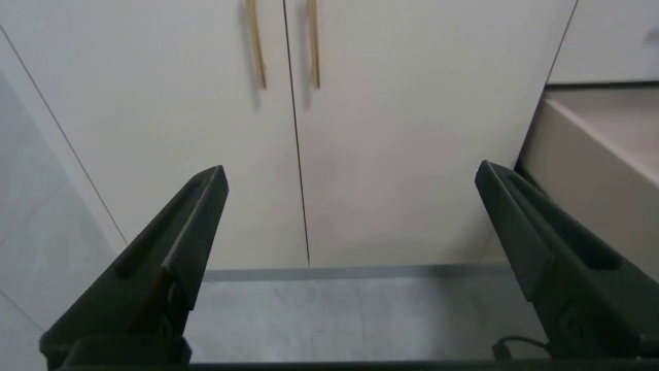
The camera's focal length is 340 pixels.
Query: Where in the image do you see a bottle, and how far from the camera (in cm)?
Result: Not found.
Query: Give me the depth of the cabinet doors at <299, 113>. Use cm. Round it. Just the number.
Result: 56
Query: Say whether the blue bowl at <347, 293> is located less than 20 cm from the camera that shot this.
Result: Not in frame.
